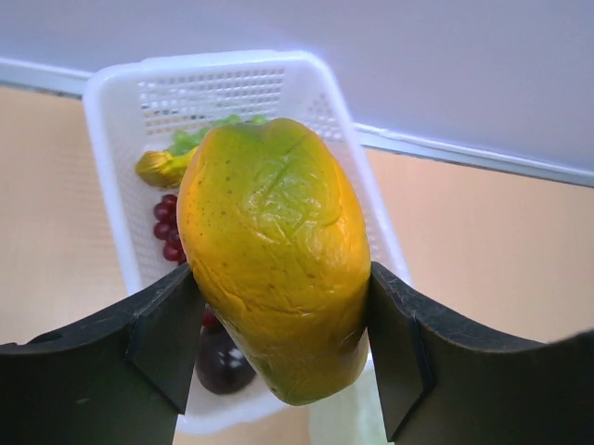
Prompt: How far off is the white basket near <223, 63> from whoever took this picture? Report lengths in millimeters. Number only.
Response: 386

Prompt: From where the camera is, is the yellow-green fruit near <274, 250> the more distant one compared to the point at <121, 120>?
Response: nope

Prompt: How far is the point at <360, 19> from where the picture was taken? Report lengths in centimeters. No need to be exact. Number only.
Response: 37

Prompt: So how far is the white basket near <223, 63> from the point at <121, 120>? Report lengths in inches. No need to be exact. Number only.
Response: 5

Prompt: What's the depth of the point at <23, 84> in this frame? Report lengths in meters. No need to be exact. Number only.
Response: 0.42

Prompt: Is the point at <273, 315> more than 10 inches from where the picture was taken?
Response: nope

